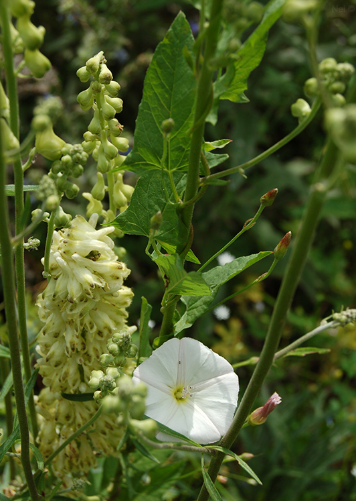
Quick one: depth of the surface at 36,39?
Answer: Estimated at 7 inches.
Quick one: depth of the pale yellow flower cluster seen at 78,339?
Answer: Estimated at 9 inches.
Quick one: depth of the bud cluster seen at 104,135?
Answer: Estimated at 9 inches.
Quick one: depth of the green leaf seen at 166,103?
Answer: Estimated at 8 inches.
